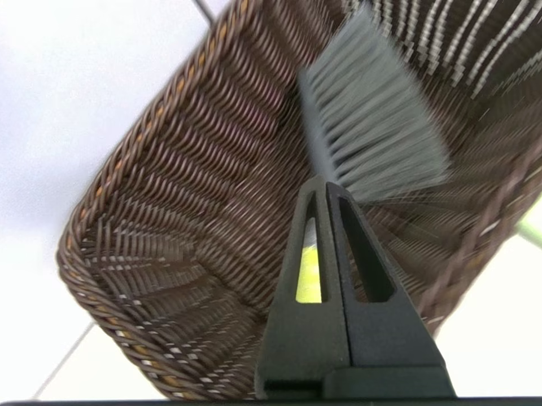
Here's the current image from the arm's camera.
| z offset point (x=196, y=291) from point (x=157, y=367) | 7.5 cm. |
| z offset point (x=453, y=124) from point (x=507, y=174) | 10.3 cm. |
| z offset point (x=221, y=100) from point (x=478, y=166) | 3.7 cm. |
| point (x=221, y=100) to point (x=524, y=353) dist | 26.4 cm. |
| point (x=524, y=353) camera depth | 23.1 cm. |
